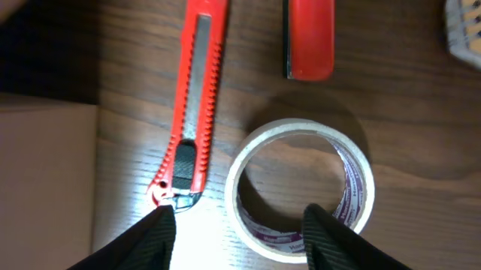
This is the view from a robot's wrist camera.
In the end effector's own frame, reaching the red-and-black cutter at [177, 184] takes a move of 4.0 centimetres to the left, 2.5 centimetres down and 5.9 centimetres forward.
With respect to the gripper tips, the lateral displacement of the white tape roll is 2.7 centimetres to the right.
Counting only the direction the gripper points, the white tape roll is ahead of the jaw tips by 4.3 centimetres.
